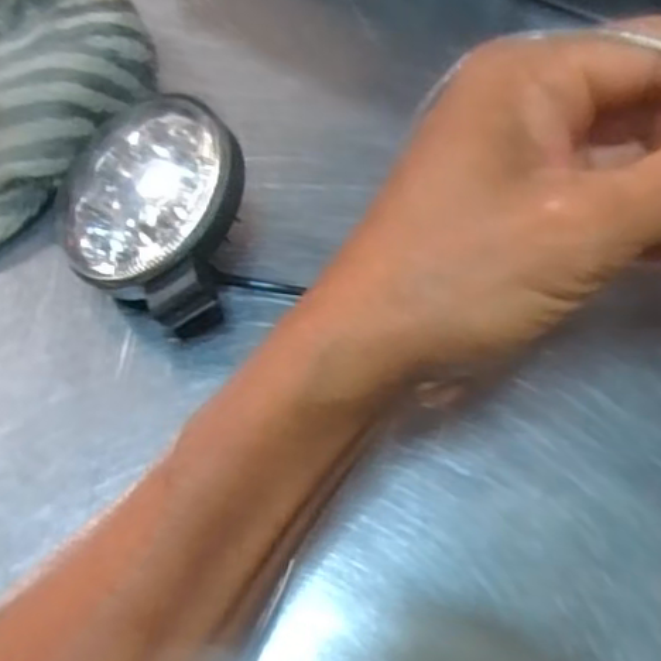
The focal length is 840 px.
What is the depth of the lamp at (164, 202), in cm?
32.9
